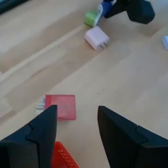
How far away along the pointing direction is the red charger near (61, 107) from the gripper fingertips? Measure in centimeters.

14.5

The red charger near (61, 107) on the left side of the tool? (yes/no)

yes

